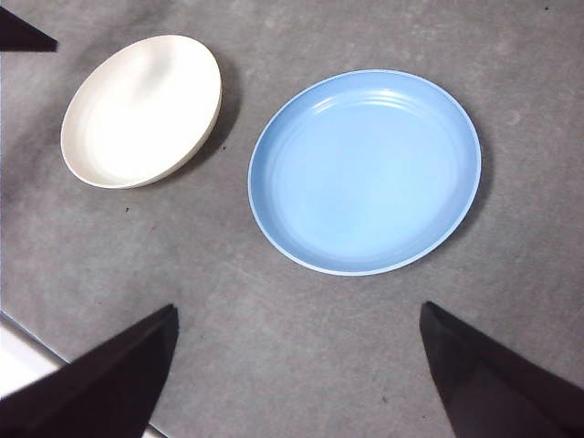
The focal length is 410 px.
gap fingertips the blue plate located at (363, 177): 27 cm
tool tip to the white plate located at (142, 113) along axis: 39 cm
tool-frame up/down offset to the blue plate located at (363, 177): down by 3 cm
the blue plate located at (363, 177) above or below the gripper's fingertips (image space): above
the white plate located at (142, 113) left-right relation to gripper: left
